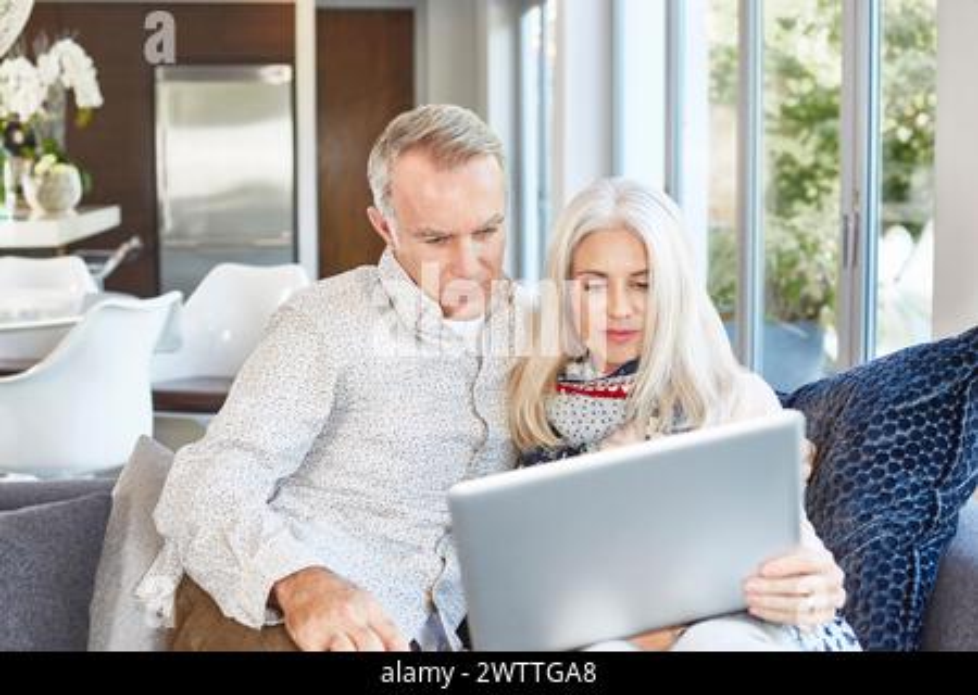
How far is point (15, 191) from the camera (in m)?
7.449
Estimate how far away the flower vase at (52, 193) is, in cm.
733.6
